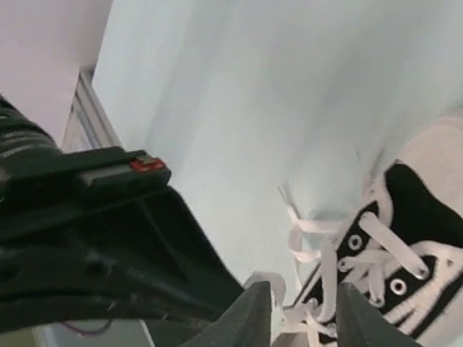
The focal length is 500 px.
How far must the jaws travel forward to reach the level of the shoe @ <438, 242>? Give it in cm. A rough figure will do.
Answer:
9 centimetres.
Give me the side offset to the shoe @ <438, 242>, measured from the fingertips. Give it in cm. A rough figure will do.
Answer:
Right by 7 centimetres.
